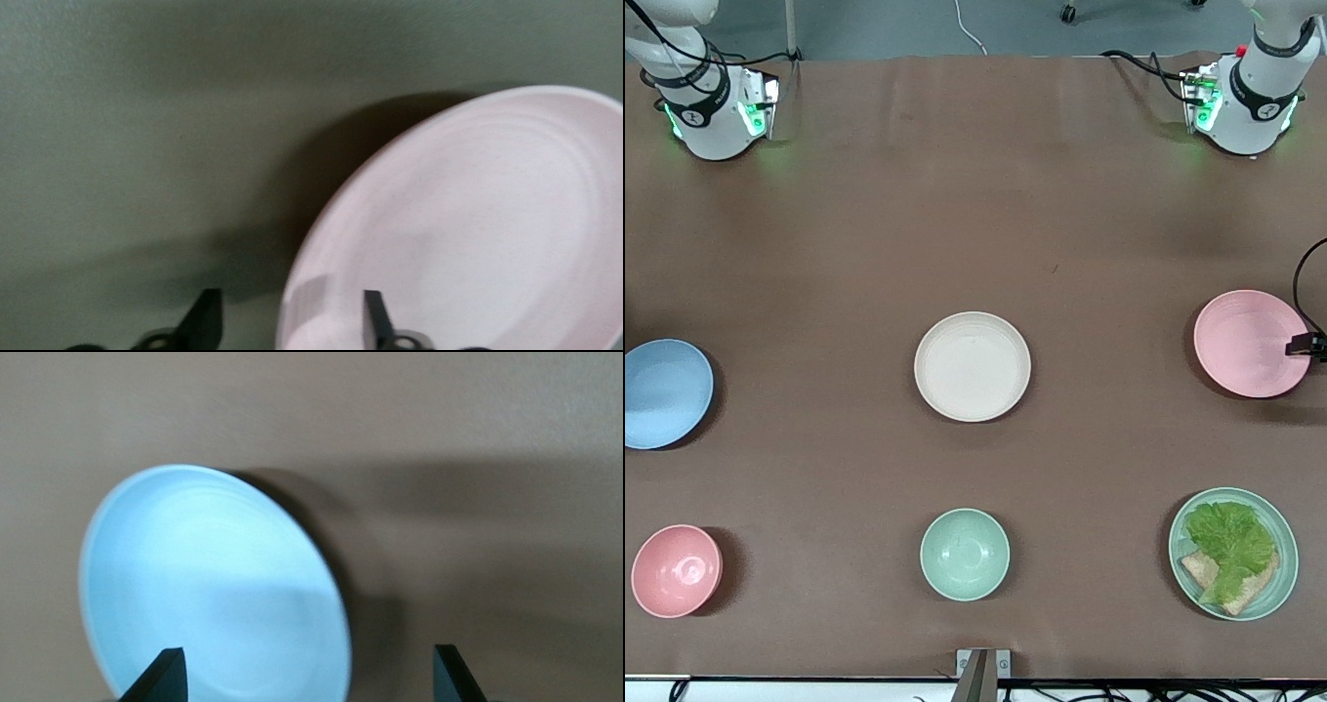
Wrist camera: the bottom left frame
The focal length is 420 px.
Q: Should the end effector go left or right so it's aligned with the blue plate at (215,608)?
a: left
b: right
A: a
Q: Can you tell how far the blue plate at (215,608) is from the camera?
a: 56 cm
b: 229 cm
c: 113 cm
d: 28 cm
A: d
